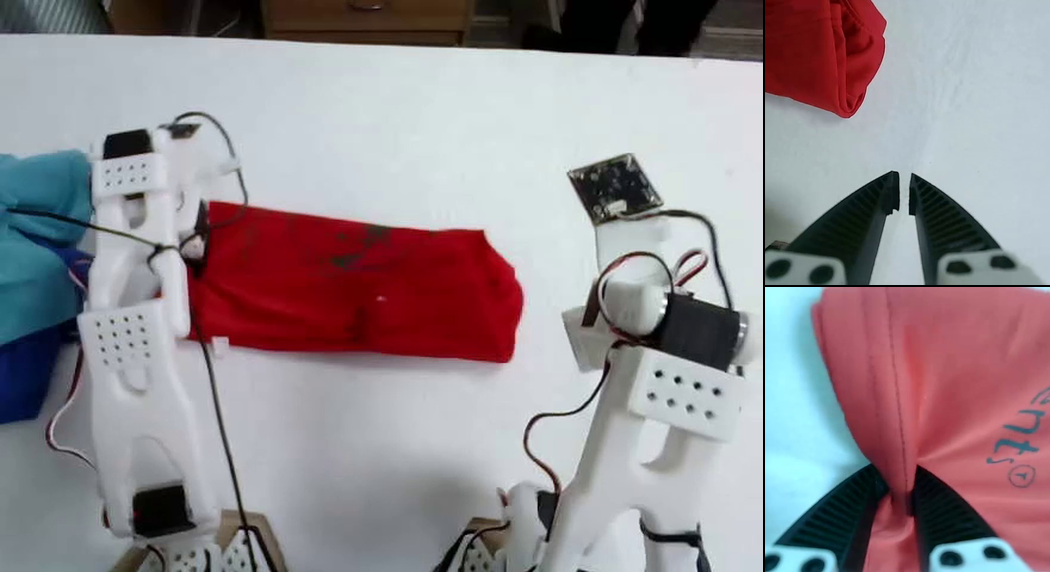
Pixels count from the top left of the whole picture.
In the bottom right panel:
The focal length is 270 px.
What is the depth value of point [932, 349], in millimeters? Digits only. 112
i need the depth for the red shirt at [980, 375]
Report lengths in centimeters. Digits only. 11.7
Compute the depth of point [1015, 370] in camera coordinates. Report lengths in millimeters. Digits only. 117
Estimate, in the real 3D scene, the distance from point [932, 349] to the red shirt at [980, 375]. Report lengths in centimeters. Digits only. 2.4
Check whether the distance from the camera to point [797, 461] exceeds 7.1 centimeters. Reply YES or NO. YES.
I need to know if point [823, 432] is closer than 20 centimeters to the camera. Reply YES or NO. YES.
